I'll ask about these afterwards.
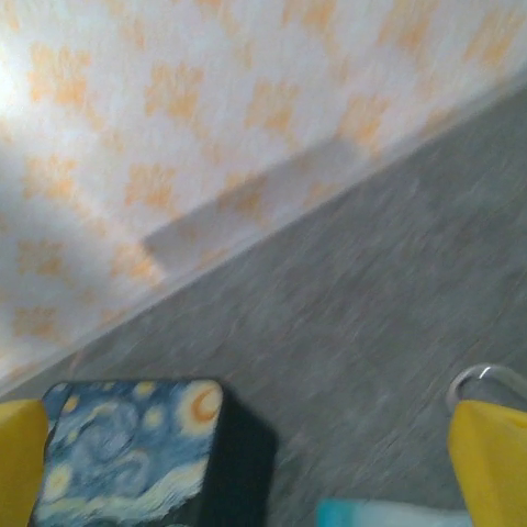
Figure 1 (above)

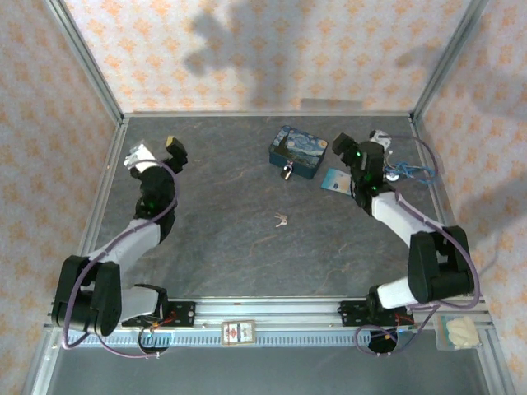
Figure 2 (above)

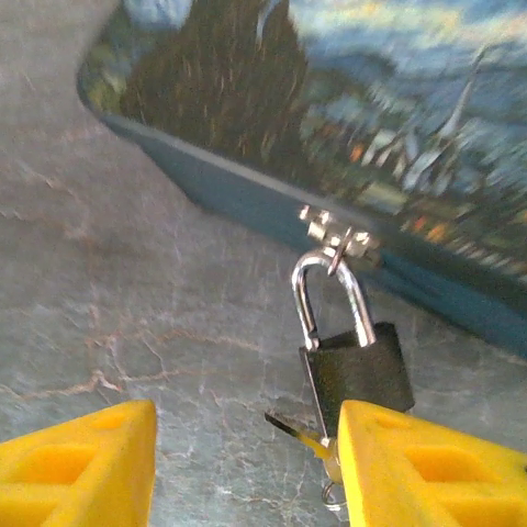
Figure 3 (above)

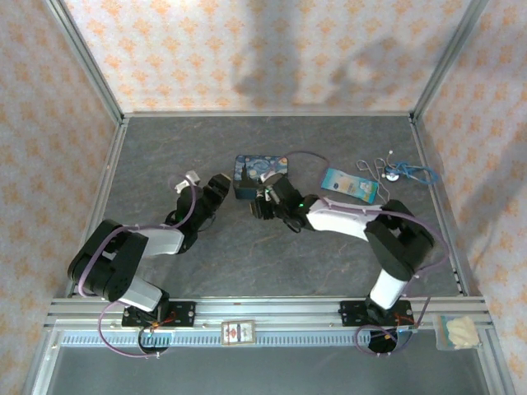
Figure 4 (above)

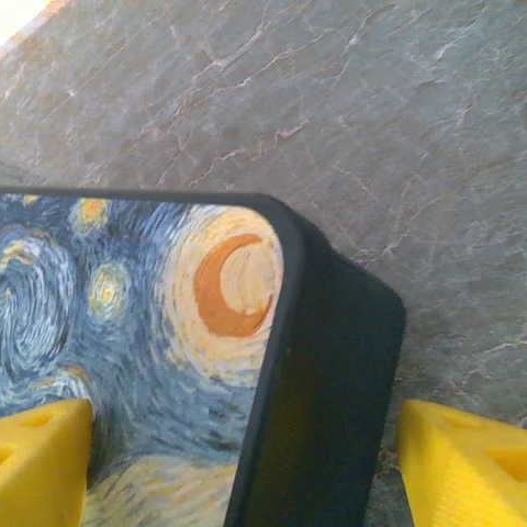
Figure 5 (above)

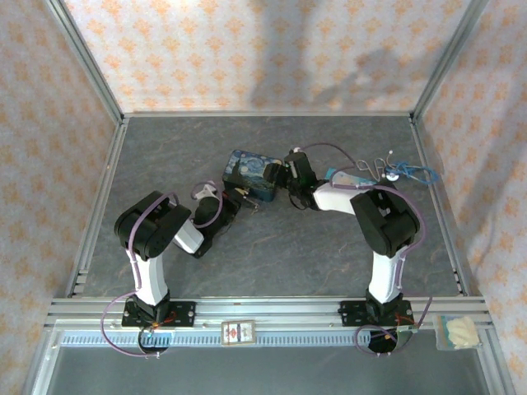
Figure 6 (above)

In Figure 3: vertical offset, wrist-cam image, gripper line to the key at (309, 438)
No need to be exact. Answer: Down: 2 inches.
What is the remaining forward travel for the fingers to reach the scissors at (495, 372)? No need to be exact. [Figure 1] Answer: 5 inches.
